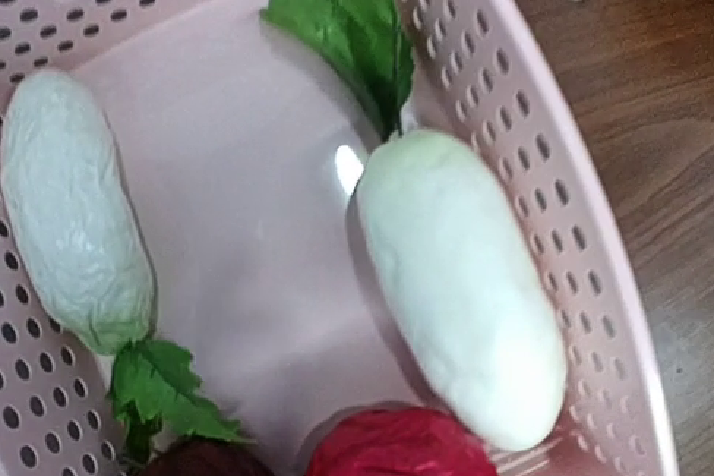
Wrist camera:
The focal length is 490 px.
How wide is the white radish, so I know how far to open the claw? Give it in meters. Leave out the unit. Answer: 0.052
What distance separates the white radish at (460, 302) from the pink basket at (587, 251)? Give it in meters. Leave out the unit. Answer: 0.044
